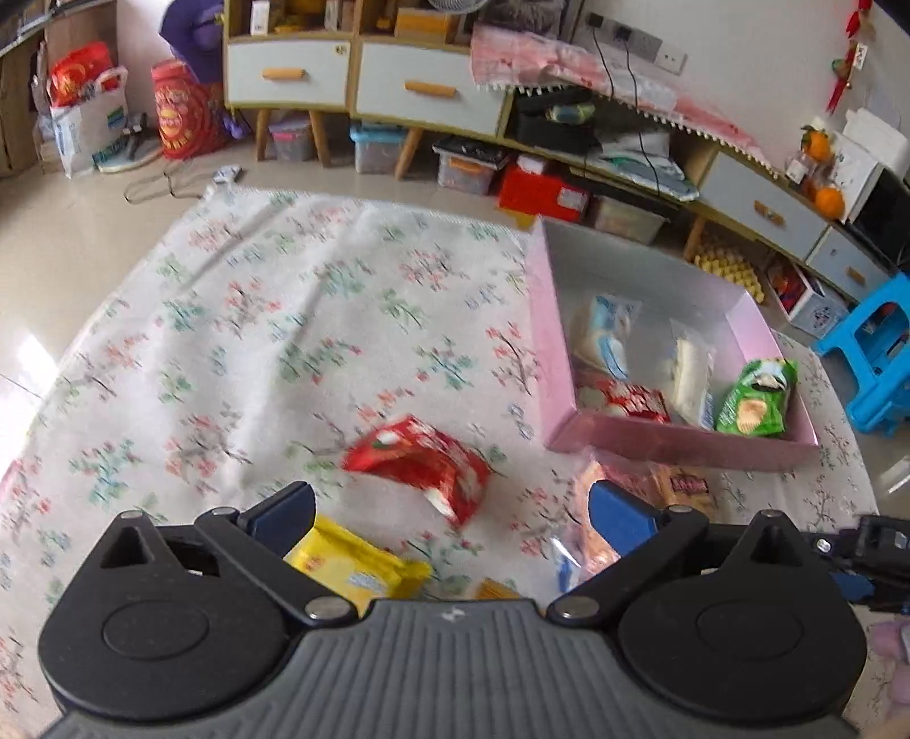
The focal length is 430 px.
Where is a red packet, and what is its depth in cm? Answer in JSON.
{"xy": [409, 452], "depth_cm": 19.8}
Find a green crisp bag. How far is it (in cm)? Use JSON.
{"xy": [753, 409], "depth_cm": 25.7}
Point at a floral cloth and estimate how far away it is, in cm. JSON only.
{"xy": [282, 324], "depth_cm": 26.7}
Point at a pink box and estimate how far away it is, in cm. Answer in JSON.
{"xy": [573, 262], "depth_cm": 36.1}
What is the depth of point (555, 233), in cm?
33.8
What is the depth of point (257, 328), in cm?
26.5
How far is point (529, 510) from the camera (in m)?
0.23
